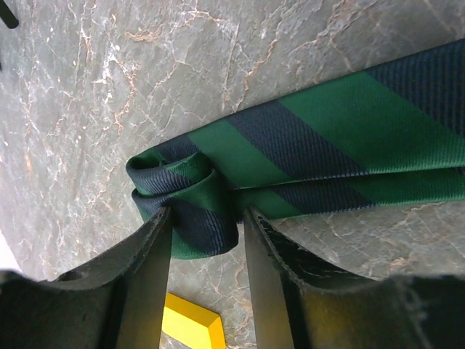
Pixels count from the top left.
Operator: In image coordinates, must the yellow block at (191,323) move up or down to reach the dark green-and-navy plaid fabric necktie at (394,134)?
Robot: up
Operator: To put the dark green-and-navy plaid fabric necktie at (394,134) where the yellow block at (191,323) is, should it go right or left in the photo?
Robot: left
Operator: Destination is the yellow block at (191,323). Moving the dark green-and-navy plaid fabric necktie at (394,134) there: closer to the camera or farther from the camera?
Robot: farther
